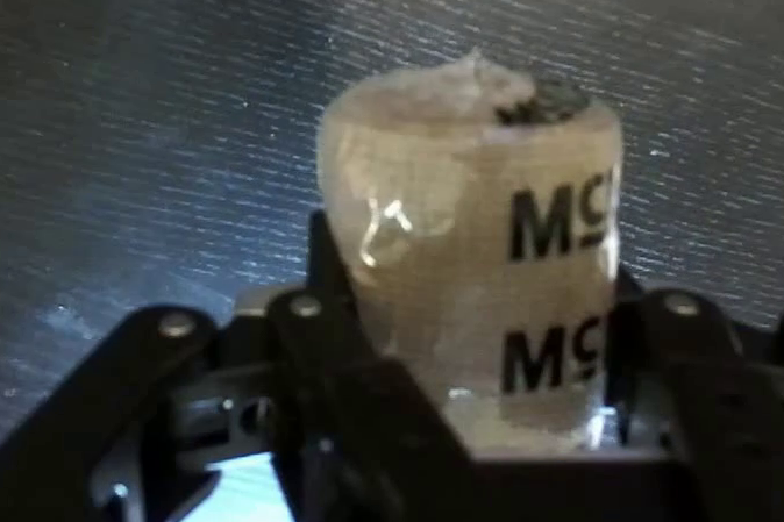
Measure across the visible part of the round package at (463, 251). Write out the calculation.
True size: about 4.6 cm
Edge pixels: (336, 247), (619, 257)
Size in pixels = sqrt((619 - 336)^2 + (257 - 247)^2) = 283 px
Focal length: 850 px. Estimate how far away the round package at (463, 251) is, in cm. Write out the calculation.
Distance from the camera = focal length * true size / size in pixels = 850 * 4.6 / 283 = 13.8 cm
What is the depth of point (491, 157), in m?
0.128
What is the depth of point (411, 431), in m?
0.091
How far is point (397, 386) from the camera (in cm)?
9.9
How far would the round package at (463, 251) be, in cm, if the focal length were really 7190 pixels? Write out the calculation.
Distance from the camera = focal length * true size / size in pixels = 7190 * 4.6 / 283 = 116.9 cm
